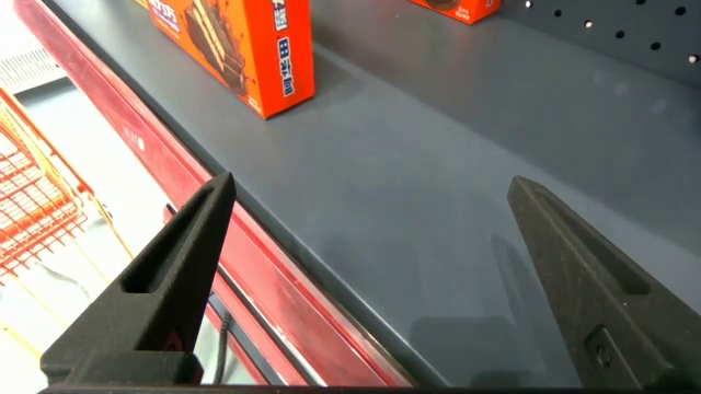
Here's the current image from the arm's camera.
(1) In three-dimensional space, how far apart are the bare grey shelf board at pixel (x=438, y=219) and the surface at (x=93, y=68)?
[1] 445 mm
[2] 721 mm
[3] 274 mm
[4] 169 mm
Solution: [3]
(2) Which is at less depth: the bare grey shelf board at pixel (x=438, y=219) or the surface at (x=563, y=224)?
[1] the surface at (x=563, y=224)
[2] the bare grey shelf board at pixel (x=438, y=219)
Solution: [1]
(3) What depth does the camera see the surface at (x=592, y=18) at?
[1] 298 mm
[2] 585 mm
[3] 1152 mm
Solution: [1]
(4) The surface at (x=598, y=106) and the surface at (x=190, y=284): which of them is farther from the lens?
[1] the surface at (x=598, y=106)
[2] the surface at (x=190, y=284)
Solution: [1]
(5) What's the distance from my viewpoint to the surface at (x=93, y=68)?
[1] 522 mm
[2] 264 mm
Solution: [2]
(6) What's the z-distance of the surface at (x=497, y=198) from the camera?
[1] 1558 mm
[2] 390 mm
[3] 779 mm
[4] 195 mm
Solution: [4]
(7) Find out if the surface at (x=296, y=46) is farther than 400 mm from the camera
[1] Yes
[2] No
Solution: [2]
